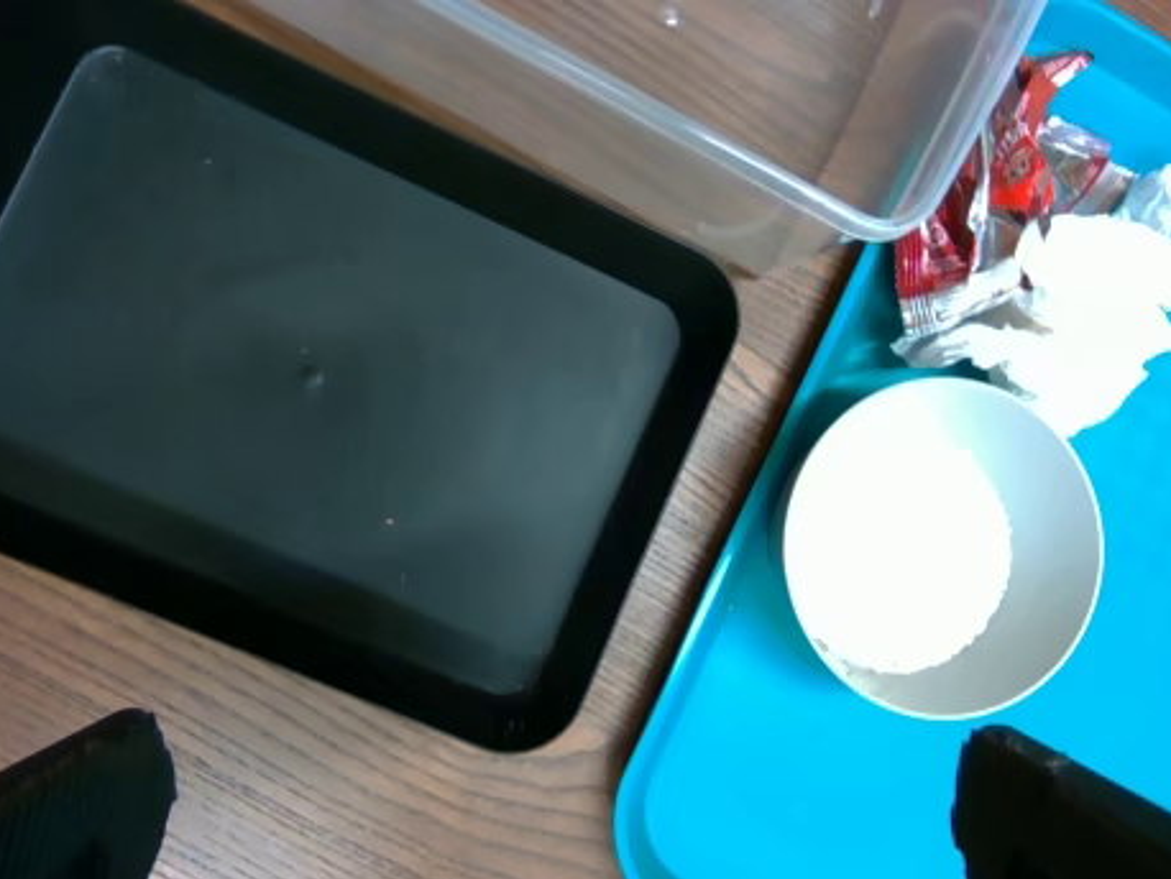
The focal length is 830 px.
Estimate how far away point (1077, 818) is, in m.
0.07
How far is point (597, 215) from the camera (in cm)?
30.4
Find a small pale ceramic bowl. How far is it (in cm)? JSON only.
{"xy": [952, 417], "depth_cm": 31.8}
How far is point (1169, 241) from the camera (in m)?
0.31
